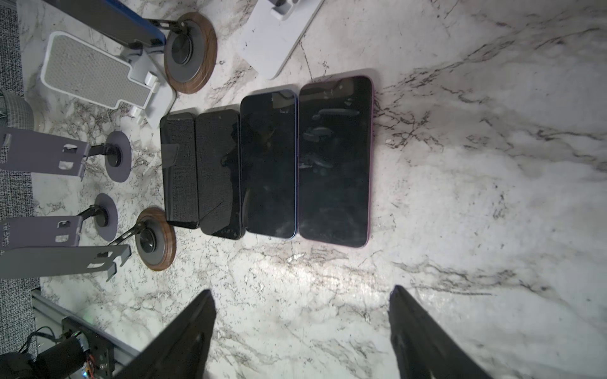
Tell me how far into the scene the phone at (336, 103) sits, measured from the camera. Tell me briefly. The phone at (336, 103) lies at roughly 19.5 centimetres from the camera.
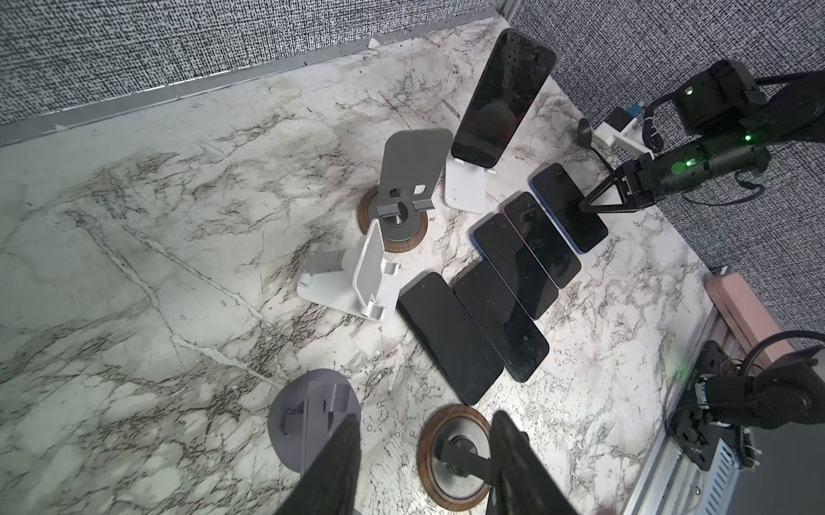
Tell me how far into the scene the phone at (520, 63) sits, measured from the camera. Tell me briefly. The phone at (520, 63) lies at roughly 31.8 centimetres from the camera.
